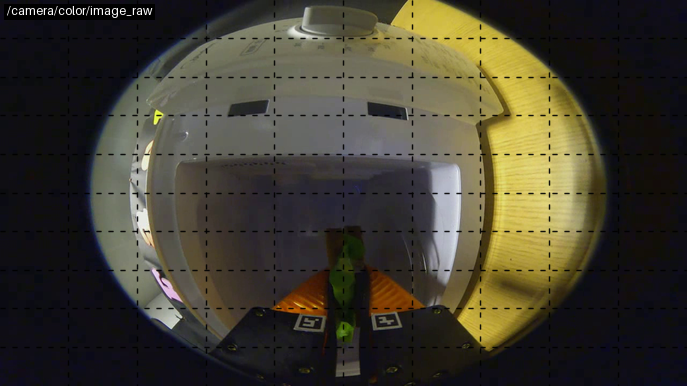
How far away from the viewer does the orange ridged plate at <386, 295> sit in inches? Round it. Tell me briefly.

Depth: 3 in.

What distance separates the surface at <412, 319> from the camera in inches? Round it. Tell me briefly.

Approximately 2 in.

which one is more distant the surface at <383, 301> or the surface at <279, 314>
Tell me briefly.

The surface at <383, 301> is the more distant one.

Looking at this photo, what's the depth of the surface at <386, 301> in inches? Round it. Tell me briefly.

The surface at <386, 301> sits about 3 in away.

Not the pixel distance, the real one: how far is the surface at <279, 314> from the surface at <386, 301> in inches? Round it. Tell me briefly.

~2 in

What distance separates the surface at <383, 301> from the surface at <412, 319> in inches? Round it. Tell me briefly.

1 in

